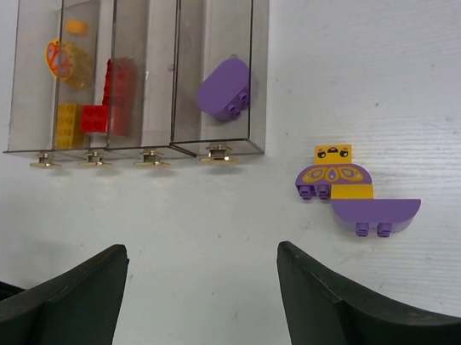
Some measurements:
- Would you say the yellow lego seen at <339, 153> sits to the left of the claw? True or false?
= False
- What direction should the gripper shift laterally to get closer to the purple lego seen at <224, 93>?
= right
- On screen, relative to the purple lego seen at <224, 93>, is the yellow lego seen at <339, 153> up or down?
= down
